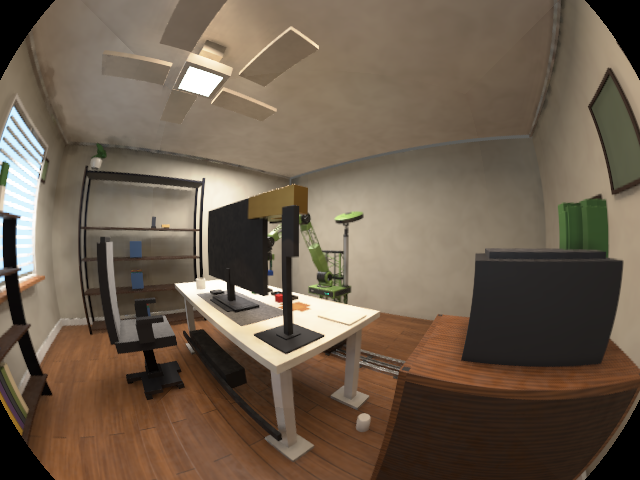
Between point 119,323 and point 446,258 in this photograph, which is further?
point 446,258

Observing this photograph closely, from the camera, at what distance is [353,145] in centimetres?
311.7

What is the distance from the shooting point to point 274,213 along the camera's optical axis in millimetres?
1055

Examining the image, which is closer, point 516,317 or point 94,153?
point 516,317

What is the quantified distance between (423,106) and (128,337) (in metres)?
3.51

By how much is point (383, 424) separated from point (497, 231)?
110.88 inches

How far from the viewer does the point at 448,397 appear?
13.94 inches

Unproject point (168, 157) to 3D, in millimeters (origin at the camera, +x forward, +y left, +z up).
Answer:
(2827, 2558, 1393)

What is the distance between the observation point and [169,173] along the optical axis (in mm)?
2875

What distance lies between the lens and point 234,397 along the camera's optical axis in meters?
1.09

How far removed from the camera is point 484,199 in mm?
2457

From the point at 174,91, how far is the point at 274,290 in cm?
203.3

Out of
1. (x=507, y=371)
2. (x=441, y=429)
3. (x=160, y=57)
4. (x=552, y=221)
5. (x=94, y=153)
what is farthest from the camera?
(x=94, y=153)

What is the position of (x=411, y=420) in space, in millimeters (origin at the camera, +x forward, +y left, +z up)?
(405, -250, -493)

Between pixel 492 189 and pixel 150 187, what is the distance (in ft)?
17.16

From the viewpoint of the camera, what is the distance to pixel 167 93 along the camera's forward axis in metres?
1.43

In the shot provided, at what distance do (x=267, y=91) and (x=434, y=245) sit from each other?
304.0cm

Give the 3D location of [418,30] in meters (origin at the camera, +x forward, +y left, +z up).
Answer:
(0.886, -0.695, 1.479)

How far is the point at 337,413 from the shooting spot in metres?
1.23

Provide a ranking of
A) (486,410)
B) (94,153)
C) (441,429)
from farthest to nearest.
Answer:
(94,153) → (441,429) → (486,410)

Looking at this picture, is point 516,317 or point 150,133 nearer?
point 516,317

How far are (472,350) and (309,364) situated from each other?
190.6 centimetres

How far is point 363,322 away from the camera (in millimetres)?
1235
